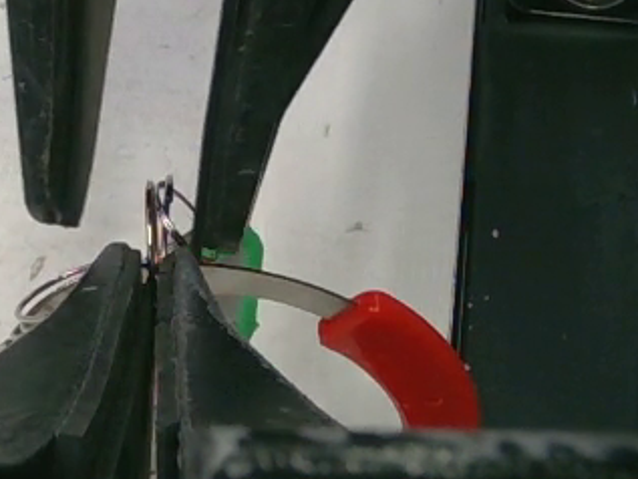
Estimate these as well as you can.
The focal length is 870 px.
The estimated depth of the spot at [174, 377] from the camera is 9 cm.
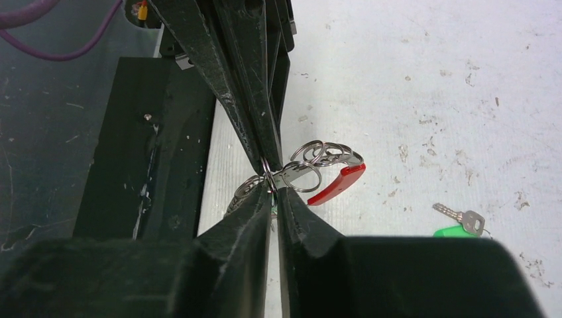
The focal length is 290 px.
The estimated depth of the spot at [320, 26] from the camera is 39 cm.
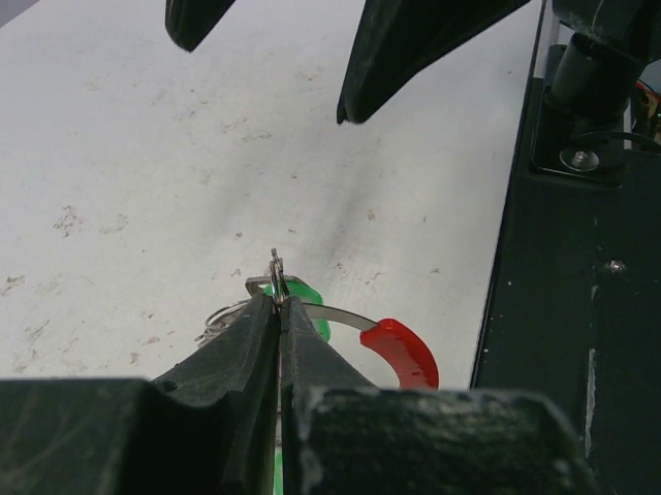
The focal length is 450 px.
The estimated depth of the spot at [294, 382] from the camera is 8 cm.
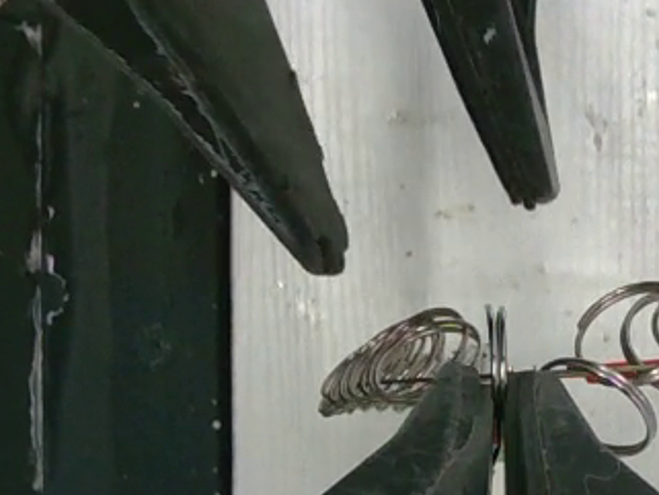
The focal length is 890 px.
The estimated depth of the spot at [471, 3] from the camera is 12 cm.
